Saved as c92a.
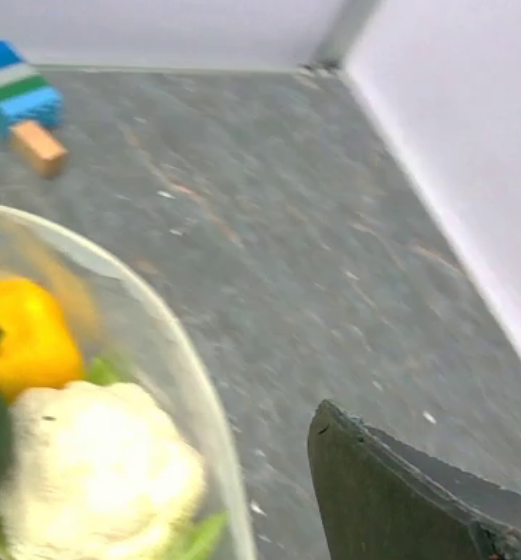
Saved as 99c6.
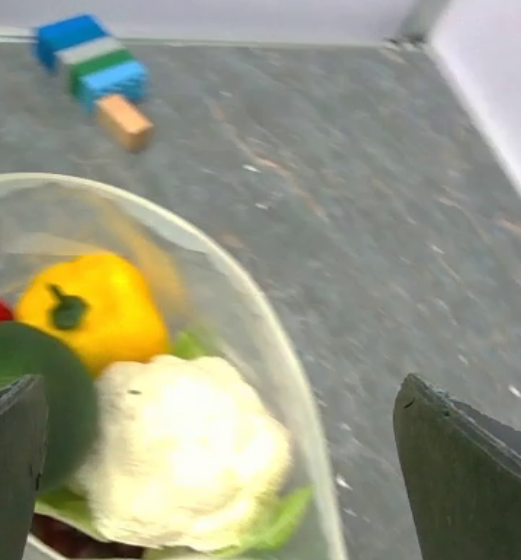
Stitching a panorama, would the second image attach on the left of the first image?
Yes.
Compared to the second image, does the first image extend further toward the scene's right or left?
Right.
